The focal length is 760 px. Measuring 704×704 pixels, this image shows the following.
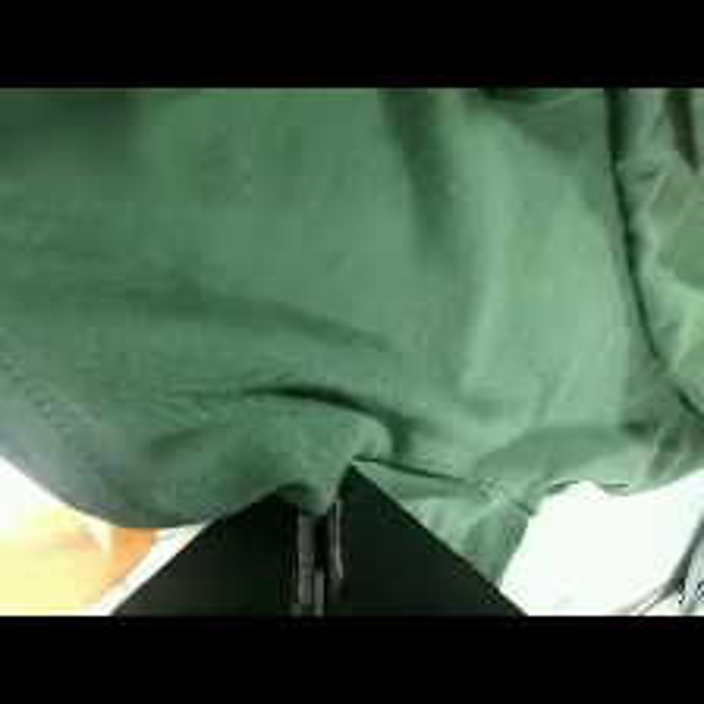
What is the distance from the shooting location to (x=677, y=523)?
557 millimetres

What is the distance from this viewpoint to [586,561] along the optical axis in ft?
1.42

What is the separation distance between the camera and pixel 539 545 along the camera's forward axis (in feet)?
1.19

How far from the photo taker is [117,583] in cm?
17.0

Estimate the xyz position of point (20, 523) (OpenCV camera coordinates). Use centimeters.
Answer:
(-6.0, 3.1, 14.6)

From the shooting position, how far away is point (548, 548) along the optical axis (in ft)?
1.23

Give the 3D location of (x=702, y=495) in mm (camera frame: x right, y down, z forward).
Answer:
(283, 99, 571)

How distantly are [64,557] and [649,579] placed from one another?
0.53 meters

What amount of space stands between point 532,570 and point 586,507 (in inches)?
1.77

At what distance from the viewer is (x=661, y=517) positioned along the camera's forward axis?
51.4 cm

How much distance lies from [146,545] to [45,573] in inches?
0.90

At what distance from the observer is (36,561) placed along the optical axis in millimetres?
153

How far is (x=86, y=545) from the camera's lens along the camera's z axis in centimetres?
16.0

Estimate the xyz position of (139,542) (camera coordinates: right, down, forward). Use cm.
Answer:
(-4.2, 4.0, 16.9)

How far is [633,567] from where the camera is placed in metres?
0.52
